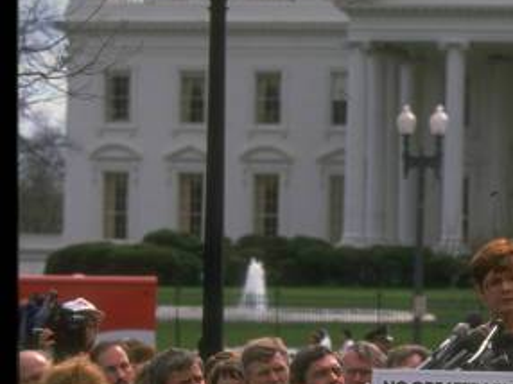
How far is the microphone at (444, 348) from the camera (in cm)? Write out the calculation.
Opposite edges: (467, 323), (430, 369)
Real span parallel to the image plane: about 24.0 cm
Apparent span = sqrt((467 - 430)^2 + (369 - 323)^2) = 59 px
Focal length: about 3810 px
Depth = focal length * real span / apparent span = 3810 * 24.0 / 59 = 1549.8 cm
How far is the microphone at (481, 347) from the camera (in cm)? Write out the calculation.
Opposite edges: (495, 319), (471, 368)
Real span parallel to the image plane: about 22.5 cm
Apparent span = sqrt((495 - 471)^2 + (368 - 319)^2) = 55 px
Depth = focal length * real span / apparent span = 3810 * 22.5 / 55 = 1558.6 cm
